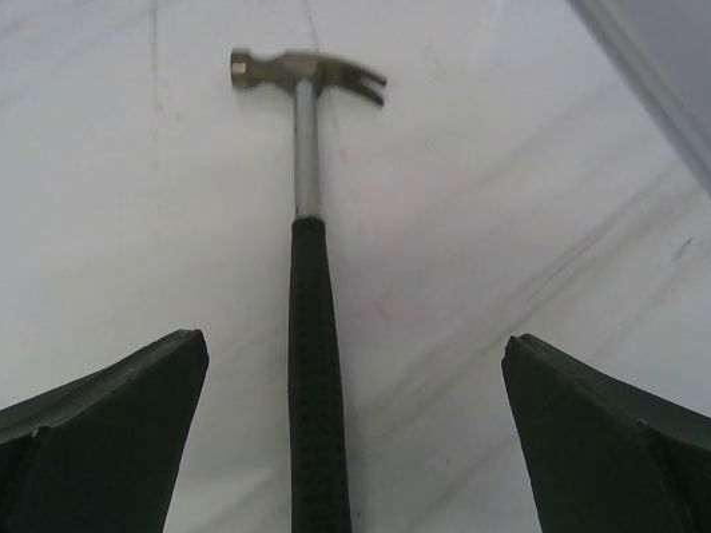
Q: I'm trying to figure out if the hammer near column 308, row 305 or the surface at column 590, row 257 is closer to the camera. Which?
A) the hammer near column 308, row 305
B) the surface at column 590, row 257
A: A
